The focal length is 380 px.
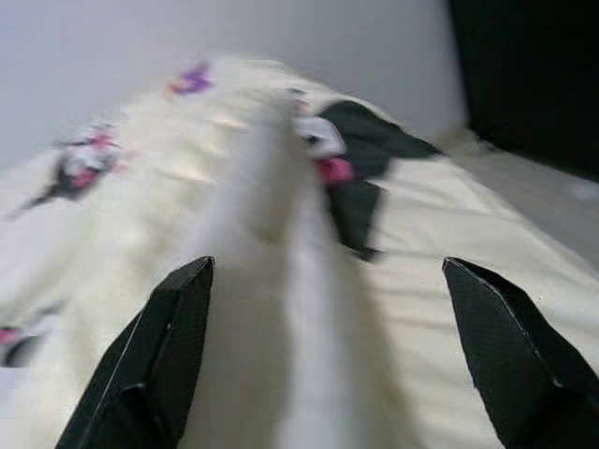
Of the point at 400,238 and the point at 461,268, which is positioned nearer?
the point at 461,268

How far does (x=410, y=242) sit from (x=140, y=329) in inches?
7.14

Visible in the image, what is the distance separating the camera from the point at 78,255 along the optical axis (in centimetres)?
26.5

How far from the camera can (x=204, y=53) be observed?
801 millimetres

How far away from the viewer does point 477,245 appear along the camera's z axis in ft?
0.697

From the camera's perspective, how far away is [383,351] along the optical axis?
0.564ft

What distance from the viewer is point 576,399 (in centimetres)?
6.5

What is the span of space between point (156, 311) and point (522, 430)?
7.8 centimetres

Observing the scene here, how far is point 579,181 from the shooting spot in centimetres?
82.5

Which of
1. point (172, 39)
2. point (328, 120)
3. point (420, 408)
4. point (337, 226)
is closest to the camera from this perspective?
point (420, 408)

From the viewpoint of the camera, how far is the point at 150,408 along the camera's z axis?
0.069 metres

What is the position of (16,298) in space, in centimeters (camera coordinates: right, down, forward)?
(-19.2, 5.2, 25.8)

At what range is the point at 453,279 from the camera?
111 millimetres

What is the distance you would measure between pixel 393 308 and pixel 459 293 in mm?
89

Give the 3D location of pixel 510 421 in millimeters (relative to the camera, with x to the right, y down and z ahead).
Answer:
(44, 41, 79)

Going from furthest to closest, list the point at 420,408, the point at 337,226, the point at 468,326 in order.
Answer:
the point at 337,226, the point at 420,408, the point at 468,326

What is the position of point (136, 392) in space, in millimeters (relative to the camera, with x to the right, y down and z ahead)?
(-29, 30, 67)

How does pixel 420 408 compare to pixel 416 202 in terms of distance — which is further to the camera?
pixel 416 202

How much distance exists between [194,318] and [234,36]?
828mm

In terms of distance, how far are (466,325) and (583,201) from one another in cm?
90.5

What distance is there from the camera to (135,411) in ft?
0.224

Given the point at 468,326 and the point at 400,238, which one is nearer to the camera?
the point at 468,326

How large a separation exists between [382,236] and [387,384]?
0.101 meters
